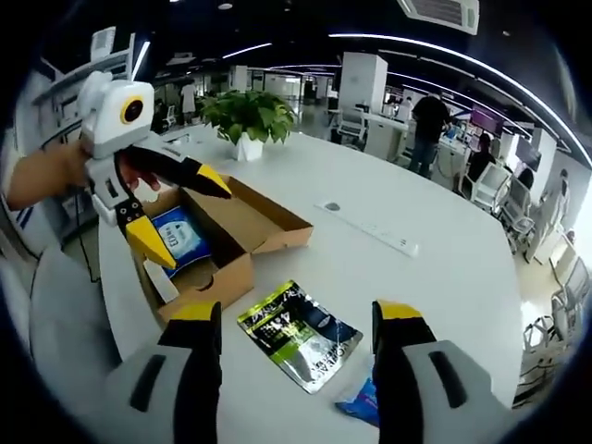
What's the z-distance of the surface at (450,186) from the camera? Reply in plain English. It's 209.6 cm away.
Which one is closer up, the surface at (448,314) or the surface at (338,173)? Reply in plain English. The nearer one is the surface at (448,314).
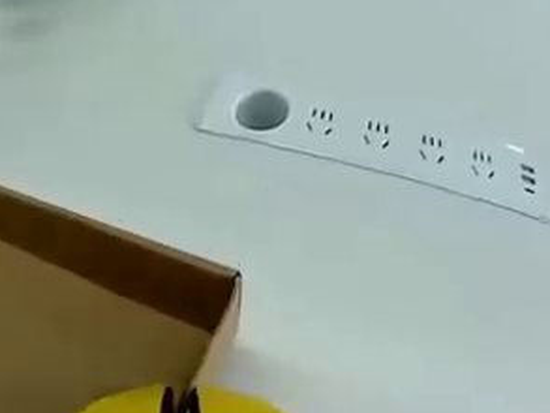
What's the z-distance of the surface at (398,152) from the camera? Reply in plain English. It's 26.9 cm away.
Which one is closer up, the surface at (79,171) or the surface at (502,278)? Reply in plain English. The nearer one is the surface at (502,278).
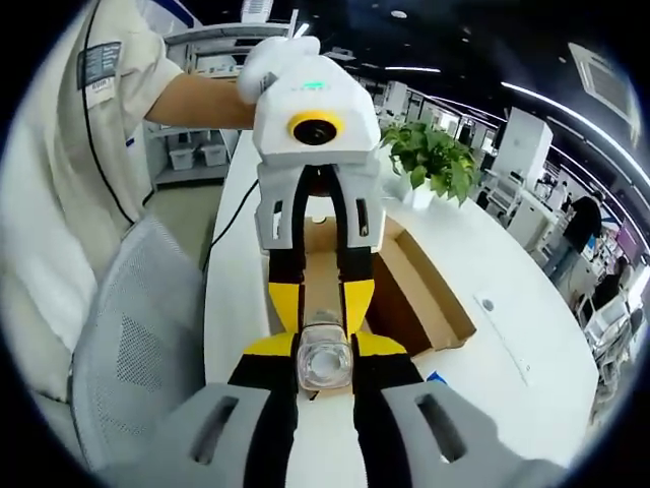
What's the z-distance of the surface at (486,185) from the camera? Reply in plain English. It's 270.9 cm away.
Which one is closer up, the surface at (482,198) or the surface at (464,333)? Reply in plain English. The nearer one is the surface at (464,333).
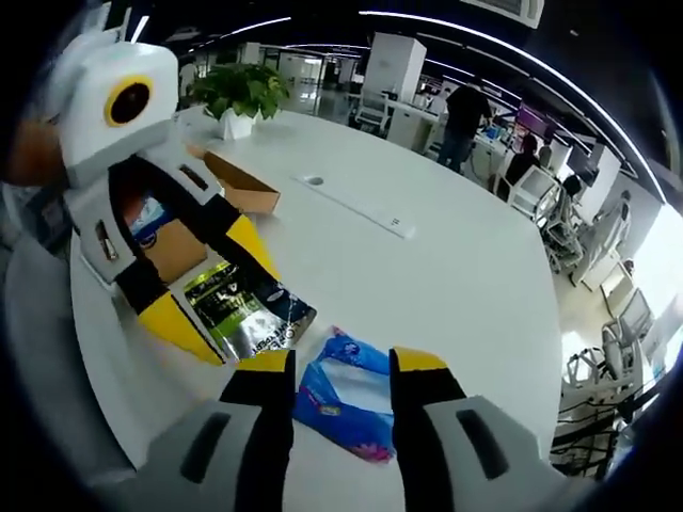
What's the z-distance of the surface at (354,75) from the camera? Reply in plain English. It's 436.0 cm away.
Which one is closer up, the surface at (322,299) or the surface at (231,331)? Reply in plain English. The nearer one is the surface at (231,331).
